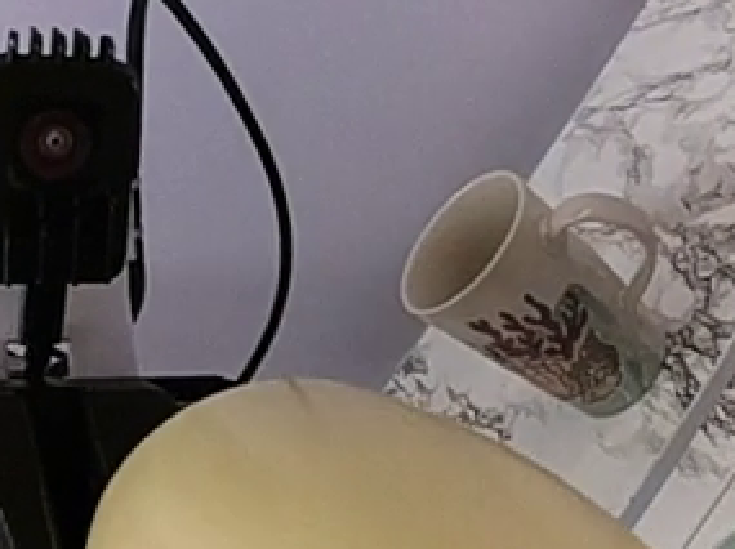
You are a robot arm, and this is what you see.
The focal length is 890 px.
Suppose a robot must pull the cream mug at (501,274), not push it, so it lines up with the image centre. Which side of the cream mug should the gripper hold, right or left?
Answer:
Left.
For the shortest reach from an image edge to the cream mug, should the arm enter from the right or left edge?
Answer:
Right.
